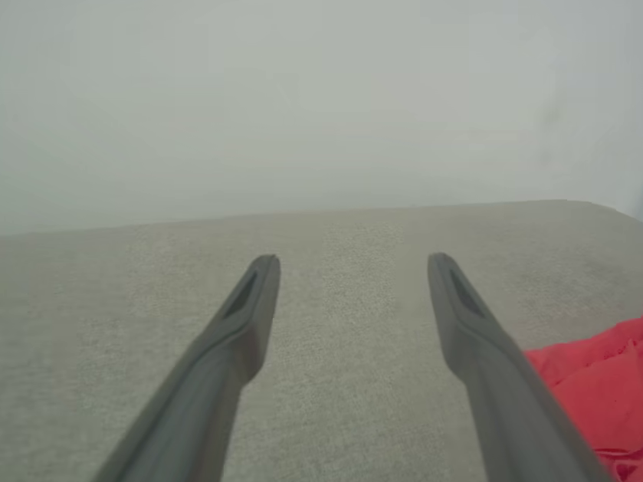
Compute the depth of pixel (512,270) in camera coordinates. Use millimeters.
361
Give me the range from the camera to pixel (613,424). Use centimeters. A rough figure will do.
19
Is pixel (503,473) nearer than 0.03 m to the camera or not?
No.
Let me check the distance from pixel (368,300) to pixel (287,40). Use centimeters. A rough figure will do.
41
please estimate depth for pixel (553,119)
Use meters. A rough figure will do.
0.73
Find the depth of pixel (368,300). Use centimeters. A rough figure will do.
31
